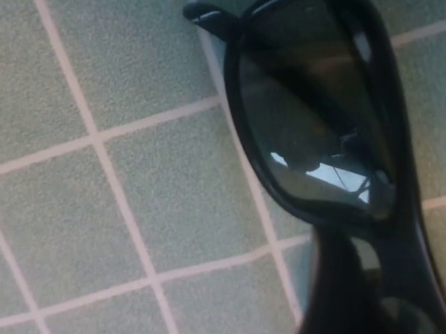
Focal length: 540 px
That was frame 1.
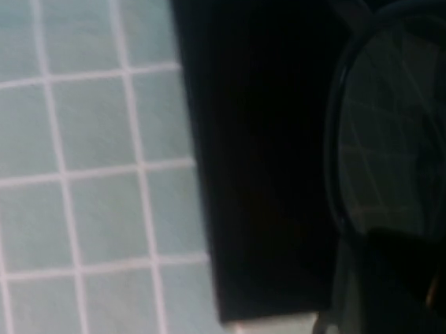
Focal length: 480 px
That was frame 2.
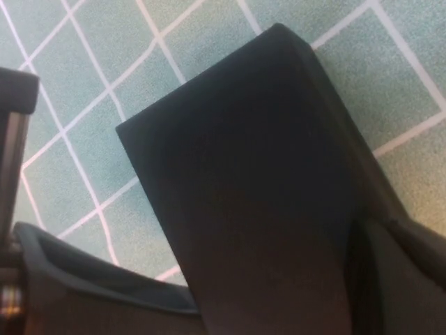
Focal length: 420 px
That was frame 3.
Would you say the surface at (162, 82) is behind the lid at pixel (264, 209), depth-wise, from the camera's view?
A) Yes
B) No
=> A
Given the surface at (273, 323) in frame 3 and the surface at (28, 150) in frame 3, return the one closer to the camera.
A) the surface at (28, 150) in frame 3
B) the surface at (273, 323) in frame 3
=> B
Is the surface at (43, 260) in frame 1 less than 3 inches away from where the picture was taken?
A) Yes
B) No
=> B
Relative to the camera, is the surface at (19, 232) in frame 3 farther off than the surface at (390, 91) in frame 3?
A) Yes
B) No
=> B
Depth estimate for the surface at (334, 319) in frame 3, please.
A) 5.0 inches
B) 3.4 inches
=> A
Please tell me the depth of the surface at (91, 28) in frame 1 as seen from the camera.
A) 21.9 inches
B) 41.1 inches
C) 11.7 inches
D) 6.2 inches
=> D
